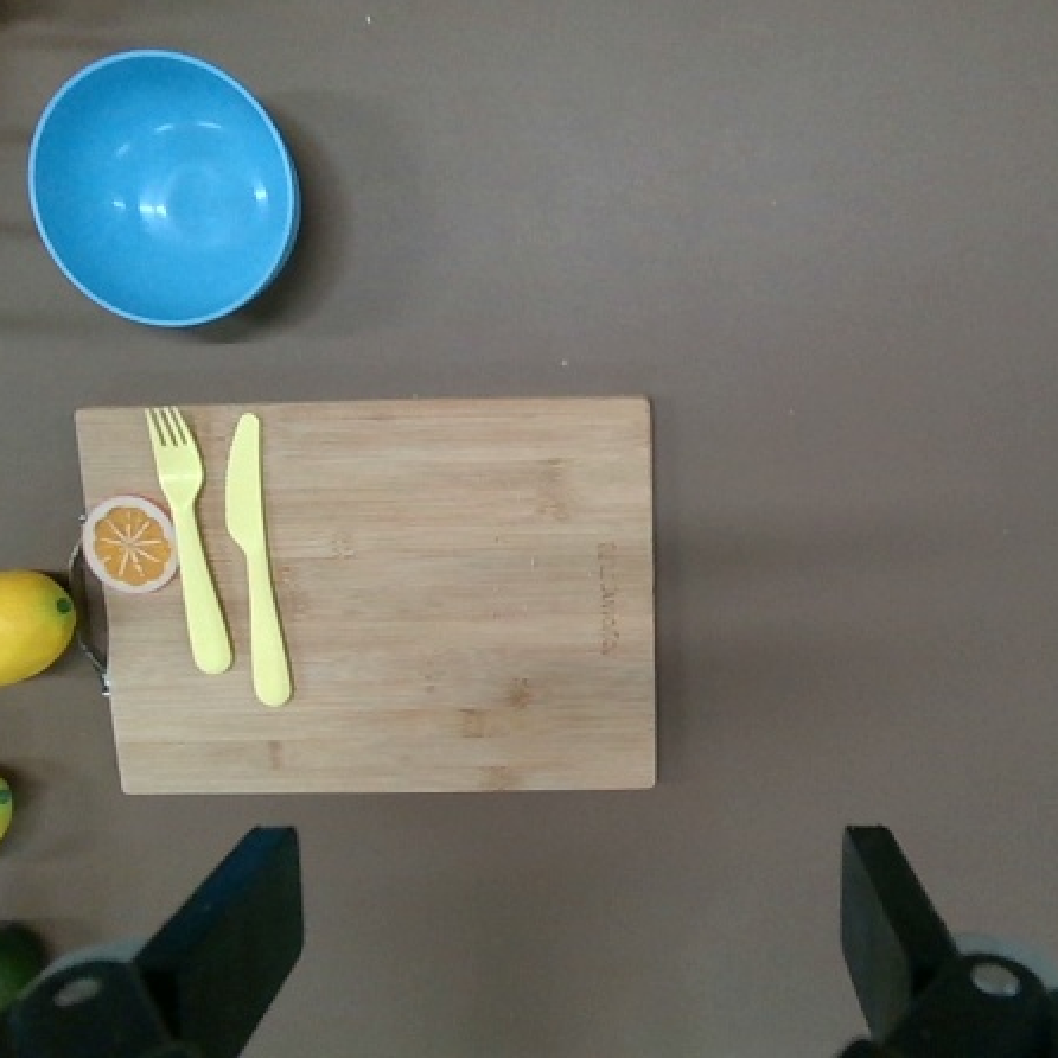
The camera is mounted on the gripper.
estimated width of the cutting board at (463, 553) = 32.2 cm.
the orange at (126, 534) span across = 5.3 cm.
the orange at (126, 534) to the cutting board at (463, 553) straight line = 19.5 cm.
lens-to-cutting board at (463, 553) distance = 53.4 cm.
